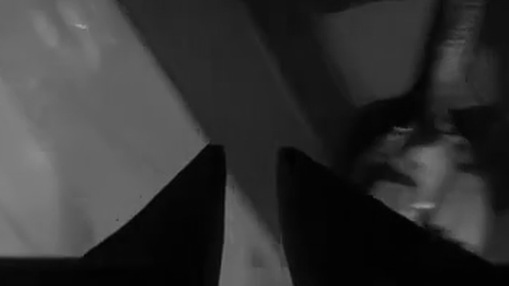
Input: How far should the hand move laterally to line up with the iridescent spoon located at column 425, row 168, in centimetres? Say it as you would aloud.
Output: Right by six centimetres.
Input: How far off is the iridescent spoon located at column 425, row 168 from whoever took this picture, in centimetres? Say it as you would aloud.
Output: Sixteen centimetres.
